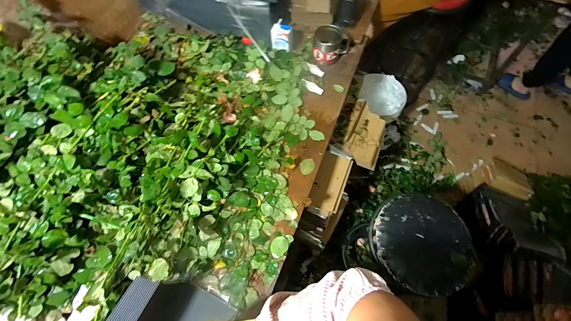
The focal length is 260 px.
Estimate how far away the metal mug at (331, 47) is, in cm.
92.8
